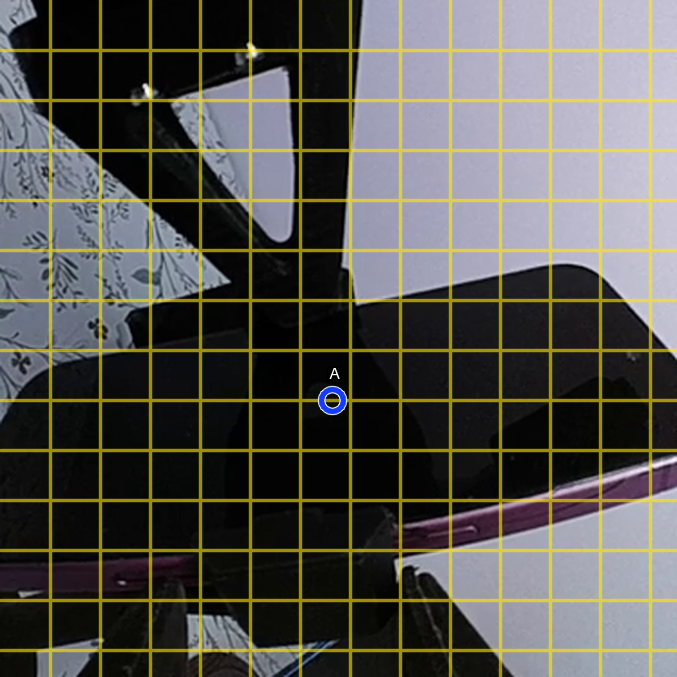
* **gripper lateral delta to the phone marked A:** Right 0.009 metres
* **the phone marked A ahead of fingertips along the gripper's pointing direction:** 0.037 metres
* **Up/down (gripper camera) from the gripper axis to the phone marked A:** Up
